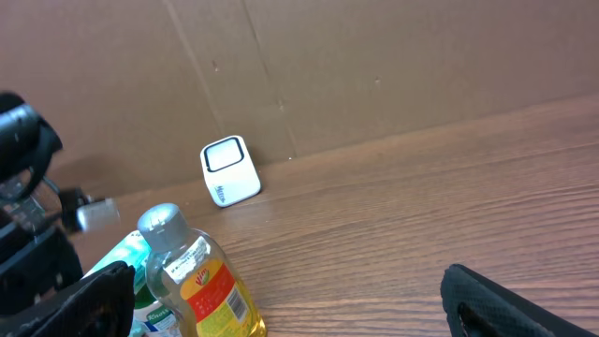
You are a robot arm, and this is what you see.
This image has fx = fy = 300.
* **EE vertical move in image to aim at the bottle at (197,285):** down
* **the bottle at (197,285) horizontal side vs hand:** left
